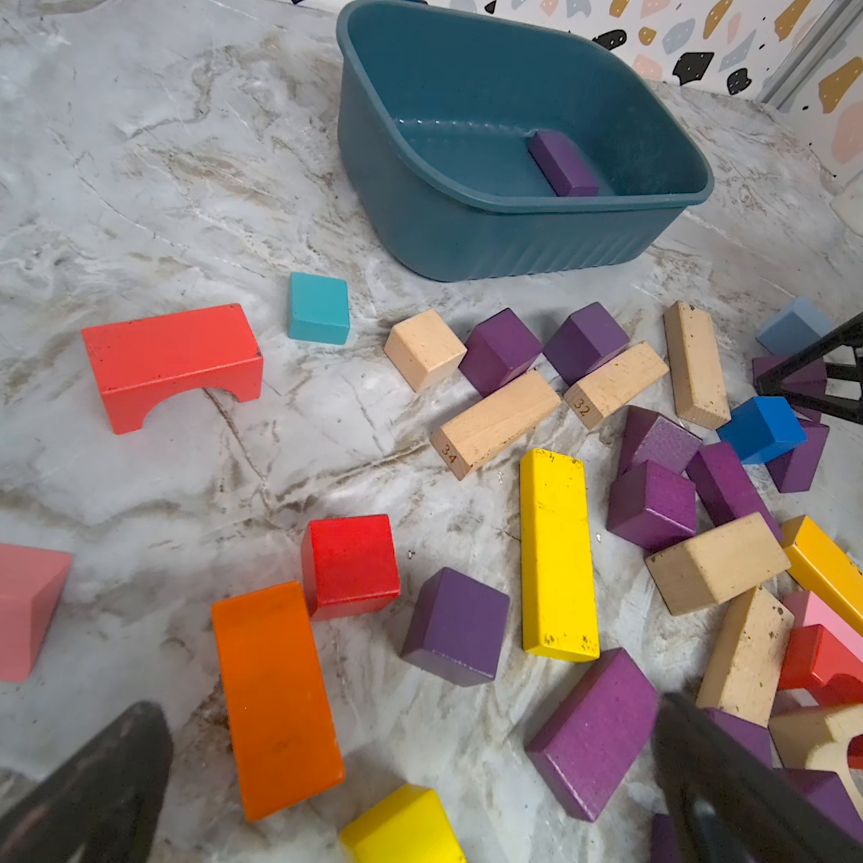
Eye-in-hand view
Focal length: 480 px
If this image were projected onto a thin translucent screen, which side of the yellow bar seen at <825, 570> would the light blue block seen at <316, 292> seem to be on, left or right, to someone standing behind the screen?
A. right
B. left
A
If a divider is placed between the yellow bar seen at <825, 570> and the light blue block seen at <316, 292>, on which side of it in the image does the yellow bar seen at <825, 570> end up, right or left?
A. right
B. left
A
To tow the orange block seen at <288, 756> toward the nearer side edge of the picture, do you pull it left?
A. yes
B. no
A
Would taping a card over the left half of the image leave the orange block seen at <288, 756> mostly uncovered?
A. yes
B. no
B
